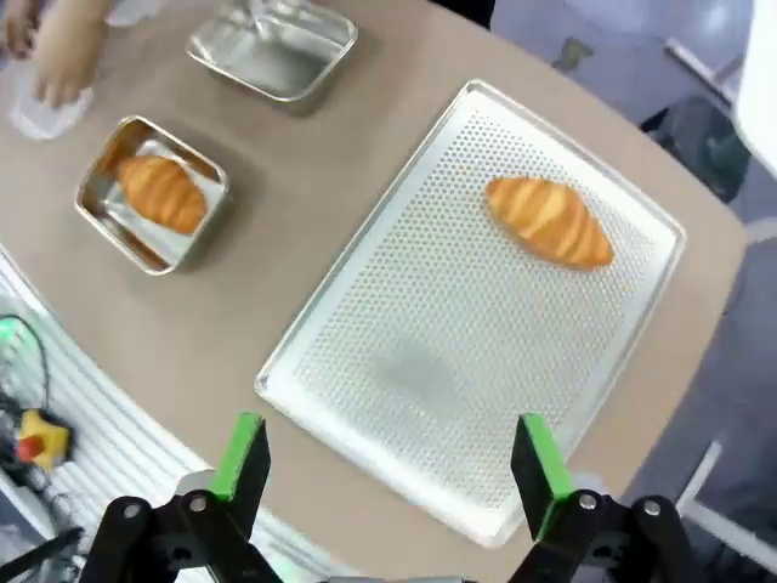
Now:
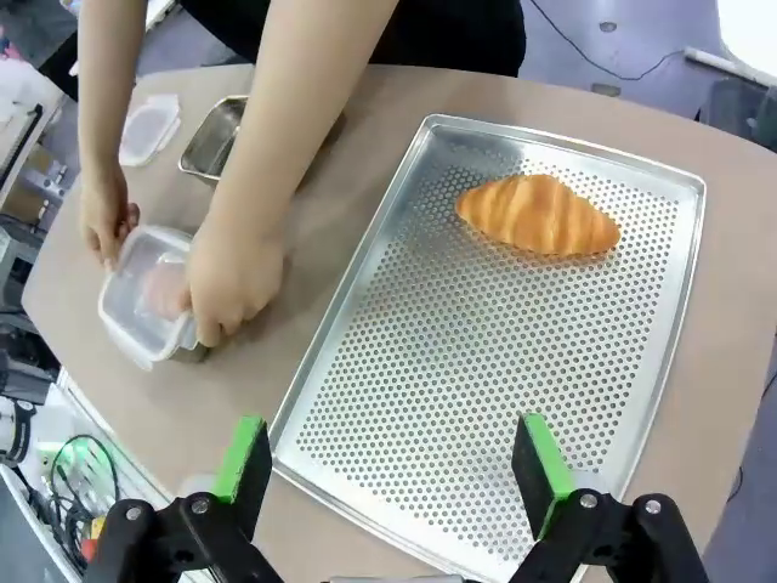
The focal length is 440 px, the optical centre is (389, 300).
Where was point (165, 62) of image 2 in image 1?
out of view
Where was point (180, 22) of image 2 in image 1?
out of view
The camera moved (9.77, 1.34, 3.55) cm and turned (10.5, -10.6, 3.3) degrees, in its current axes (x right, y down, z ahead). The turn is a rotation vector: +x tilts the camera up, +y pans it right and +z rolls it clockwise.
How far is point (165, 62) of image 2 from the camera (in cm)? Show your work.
Match in image 1: out of view, so can't triangulate
Depth by eye ≈ 199.9 cm
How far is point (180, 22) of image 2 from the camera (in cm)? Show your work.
Match in image 1: out of view, so can't triangulate
Depth by eye ≈ 209.4 cm
